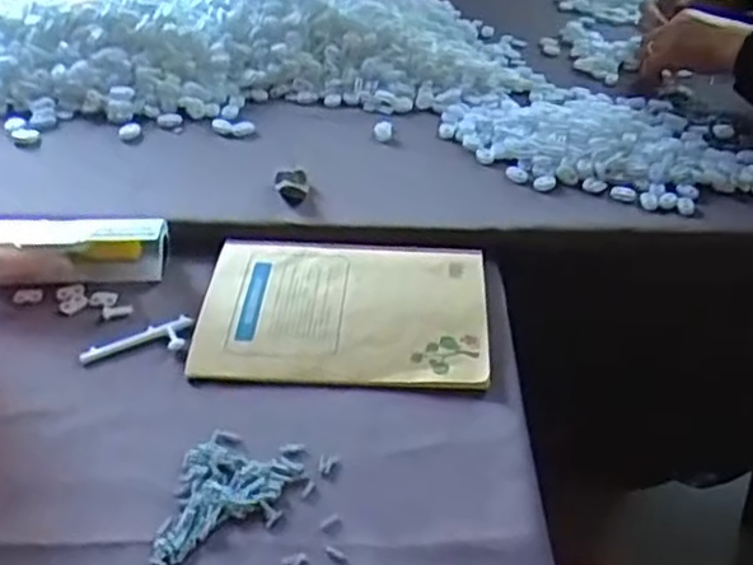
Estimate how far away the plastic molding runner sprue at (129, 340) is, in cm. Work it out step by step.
Edge pixels: (78, 360), (194, 320)
Physical size: about 8.6 cm
Size in pixels = sqrt((194 - 78)^2 + (360 - 320)^2) = 123 px
Focal length: about 790 px
Distance = focal length * physical size / size in pixels = 790 * 8.6 / 123 = 55.2 cm
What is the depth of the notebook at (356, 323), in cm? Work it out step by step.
Edge pixels: (196, 318), (489, 331)
Physical size: about 21.8 cm
Size in pixels = sqrt((489 - 196)^2 + (331 - 318)^2) = 293 px
Distance = focal length * physical size / size in pixels = 790 * 21.8 / 293 = 58.8 cm
